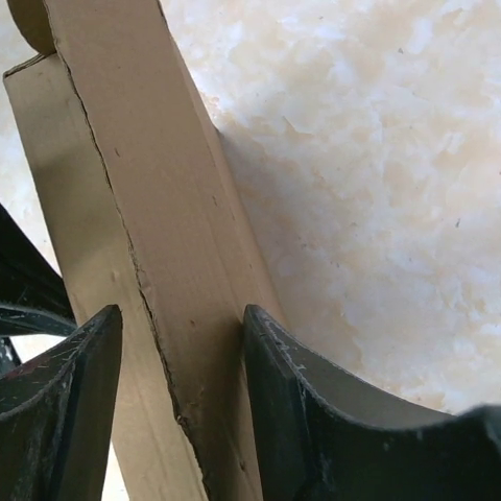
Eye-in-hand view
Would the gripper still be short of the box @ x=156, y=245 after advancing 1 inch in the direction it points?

No.

